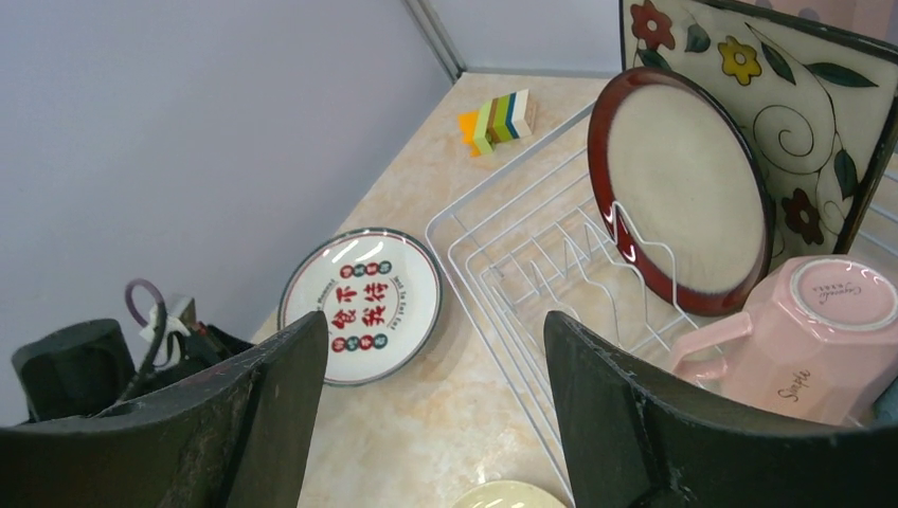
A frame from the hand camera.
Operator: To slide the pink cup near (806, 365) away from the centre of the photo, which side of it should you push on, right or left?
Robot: Left
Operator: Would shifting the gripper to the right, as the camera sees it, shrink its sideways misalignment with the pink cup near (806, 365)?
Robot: Yes
